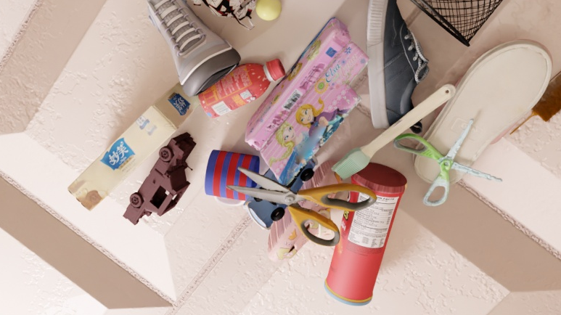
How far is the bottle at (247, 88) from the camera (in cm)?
104.7
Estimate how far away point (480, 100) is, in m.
0.963
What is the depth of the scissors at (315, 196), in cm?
97.3
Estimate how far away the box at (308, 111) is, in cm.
98.9
